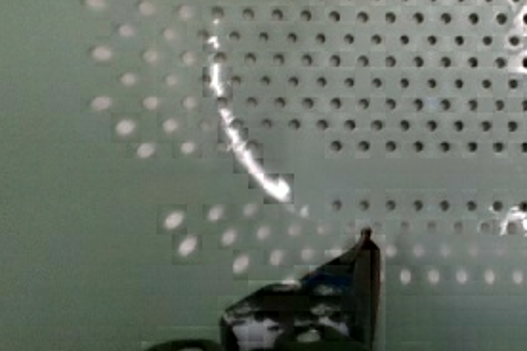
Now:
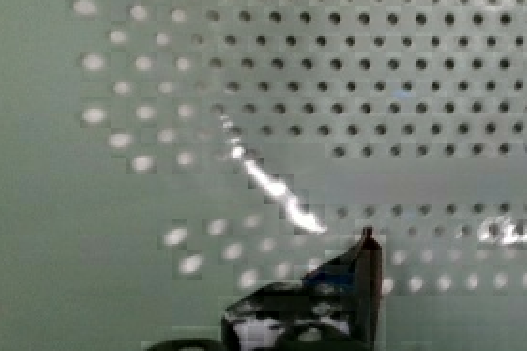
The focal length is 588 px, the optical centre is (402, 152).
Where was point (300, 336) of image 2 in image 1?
on the gripper
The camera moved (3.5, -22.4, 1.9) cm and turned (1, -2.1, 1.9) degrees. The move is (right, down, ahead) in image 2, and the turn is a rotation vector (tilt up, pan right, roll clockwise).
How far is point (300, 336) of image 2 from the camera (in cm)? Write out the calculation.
Same point in image 1: it moves with the camera, so can't triangulate
Estimated depth ≈ 10.2 cm
